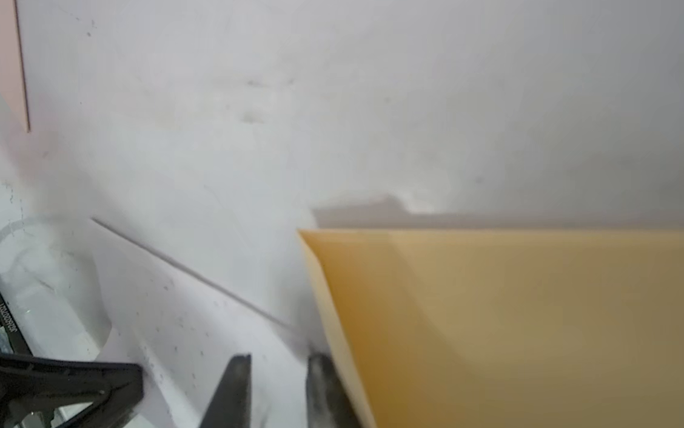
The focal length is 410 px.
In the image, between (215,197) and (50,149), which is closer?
(215,197)

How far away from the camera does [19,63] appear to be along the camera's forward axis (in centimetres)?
15.6

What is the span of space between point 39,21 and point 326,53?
133 millimetres

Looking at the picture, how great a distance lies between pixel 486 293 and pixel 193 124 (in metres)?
0.07

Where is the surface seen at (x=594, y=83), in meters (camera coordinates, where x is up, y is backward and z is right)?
(0.014, -0.050, 0.028)

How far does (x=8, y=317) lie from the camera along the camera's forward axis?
1.357 ft

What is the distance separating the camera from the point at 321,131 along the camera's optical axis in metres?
0.07

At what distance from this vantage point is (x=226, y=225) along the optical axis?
0.10 metres

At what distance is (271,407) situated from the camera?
0.394 ft

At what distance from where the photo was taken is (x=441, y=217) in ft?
0.22

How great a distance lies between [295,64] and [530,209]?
0.04 meters

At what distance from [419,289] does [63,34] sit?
135mm

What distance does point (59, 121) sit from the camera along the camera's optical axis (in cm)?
14.8

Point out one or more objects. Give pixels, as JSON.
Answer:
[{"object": "tan envelope", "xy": [592, 369]}]

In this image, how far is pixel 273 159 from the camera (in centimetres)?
8.3

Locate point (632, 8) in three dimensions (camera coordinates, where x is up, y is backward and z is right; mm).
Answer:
(20, -45, 30)

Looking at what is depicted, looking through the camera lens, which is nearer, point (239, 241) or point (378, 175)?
point (378, 175)

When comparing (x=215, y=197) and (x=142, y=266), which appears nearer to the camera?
(x=215, y=197)
